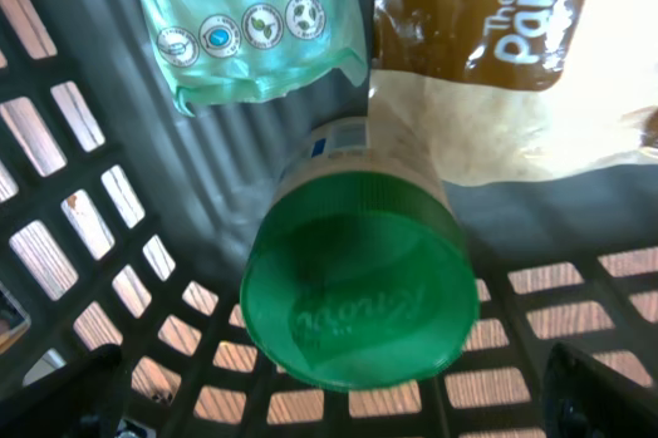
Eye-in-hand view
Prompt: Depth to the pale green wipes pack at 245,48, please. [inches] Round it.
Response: 6 in.

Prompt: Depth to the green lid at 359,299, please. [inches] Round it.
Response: 4 in.

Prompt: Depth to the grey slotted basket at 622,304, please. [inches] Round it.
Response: 6 in.

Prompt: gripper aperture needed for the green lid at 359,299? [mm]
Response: 62 mm.

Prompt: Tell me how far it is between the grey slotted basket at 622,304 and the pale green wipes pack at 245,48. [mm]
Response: 168 mm.

